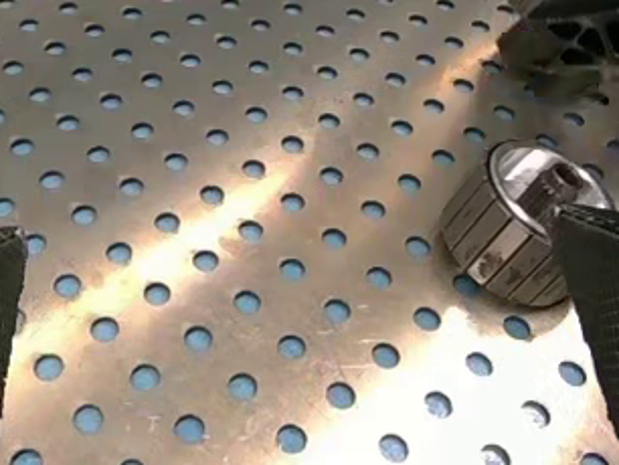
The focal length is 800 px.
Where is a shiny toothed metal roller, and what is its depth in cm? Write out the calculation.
Position in the image: (496, 219)
Edges: (487, 288), (556, 153)
Apparent span = √((556 − 487)² + (288 − 153)²) = 152 px
True span ≈ 3.7 cm
Distance from the camera = focal length × true span / apparent span = 800 × 3.7 / 152 = 19.5 cm
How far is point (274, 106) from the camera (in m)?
0.24
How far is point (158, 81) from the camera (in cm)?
24.4
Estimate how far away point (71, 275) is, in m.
0.19
